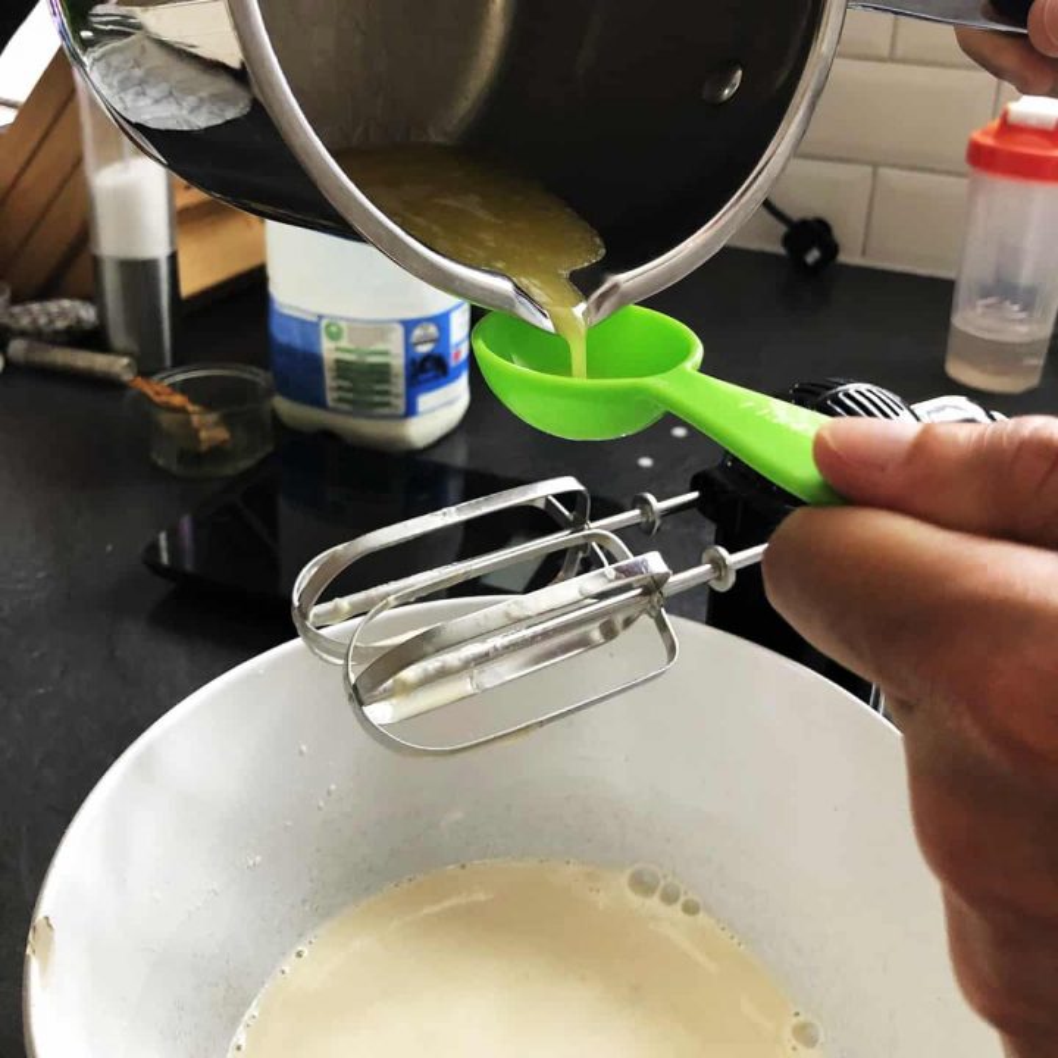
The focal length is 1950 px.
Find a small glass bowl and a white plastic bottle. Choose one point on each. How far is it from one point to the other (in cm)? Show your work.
Small glass bowl: at (213, 420), depth ≈ 97.4 cm
White plastic bottle: at (363, 343), depth ≈ 98.6 cm
Gap in the image plane ≈ 8.4 cm
Depth gap = 98.6 - 97.4 = 1.2 cm
Distance = sqrt(gap in the image plane^2 + depth gap^2) = sqrt(8.4^2 + 1.2^2) = 8.5 cm
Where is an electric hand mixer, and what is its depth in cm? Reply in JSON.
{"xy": [515, 628], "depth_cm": 74.5}
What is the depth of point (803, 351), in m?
1.17
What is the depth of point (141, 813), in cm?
73.4
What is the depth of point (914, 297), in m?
1.27
